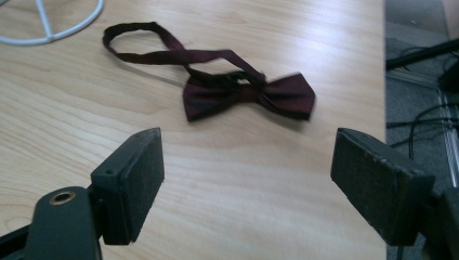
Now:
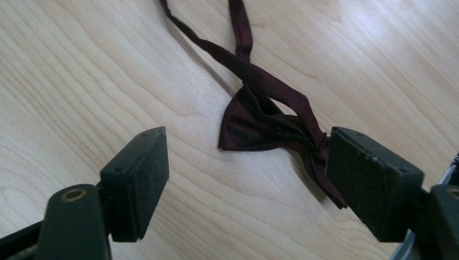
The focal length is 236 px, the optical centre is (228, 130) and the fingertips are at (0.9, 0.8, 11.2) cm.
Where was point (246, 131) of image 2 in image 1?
[205, 102]
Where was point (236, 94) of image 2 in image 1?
[187, 83]
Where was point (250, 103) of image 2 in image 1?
[199, 80]
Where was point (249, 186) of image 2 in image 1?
[227, 141]
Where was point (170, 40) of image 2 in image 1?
[126, 73]
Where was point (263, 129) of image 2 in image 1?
[217, 93]
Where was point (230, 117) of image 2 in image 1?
[187, 96]
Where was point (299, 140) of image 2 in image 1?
[246, 86]
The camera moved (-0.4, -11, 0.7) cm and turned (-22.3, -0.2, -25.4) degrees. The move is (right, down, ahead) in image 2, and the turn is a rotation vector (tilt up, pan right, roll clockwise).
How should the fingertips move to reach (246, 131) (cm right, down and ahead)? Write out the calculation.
In image 1: (205, 102)
Lens distortion: small
Without the rotation = (205, 102) rotated by (22.3, 0.2, 25.4) degrees = (241, -6)
Disparity in y = -6 − 131 = -137 px
Pixels from centre = -6 − 130 = -136 px
Depth = (focal length × move down − pixels from centre × move ahead) ÷ disparity = (236 × (-11) − (-136) × 0.7) ÷ (-137) = (-2596 − (-95.2)) ÷ (-137) = -2500.8 ÷ (-137) = 18.3 cm
Right of the camera = (x − centre x) × depth ÷ focal length = (246 − 228) × 18.3 ÷ 236 = 1.4 cm
Down from the camera = (y − centre y) × depth ÷ focal length = (131 − 130) × 18.3 ÷ 236 = 0.1 cm
From the fingertips = (right, down, depth) − fingertips = (1.4, 0.1, 18.3) − (0.9, 0.8, 11.2) = (0.5, -0.7, 7.1) cm
Would closing now pinch that exact spot? no
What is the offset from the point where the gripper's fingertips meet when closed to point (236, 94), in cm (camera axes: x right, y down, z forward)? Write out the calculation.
In image 1: (187, 83)
Lens distortion: small
Without the rotation = (187, 83) rotated by (22.3, 0.2, 25.4) degrees = (232, -40)
Disparity in y = -40 − 94 = -134 px
Pixels from centre = -40 − 130 = -170 px
Depth = (focal length × move down − pixels from centre × move ahead) ÷ disparity = (236 × (-11) − (-170) × 0.7) ÷ (-134) = (-2596 − (-119)) ÷ (-134) = -2477 ÷ (-134) = 18.5 cm
Right of the camera = (x − centre x) × depth ÷ focal length = (236 − 228) × 18.5 ÷ 236 = 0.6 cm
Down from the camera = (y − centre y) × depth ÷ focal length = (94 − 130) × 18.5 ÷ 236 = -2.8 cm
From the fingertips = (right, down, depth) − fingertips = (0.6, -2.8, 18.5) − (0.9, 0.8, 11.2) = (-0.3, -3.6, 7.3) cm
Would closing now pinch that exact spot? no
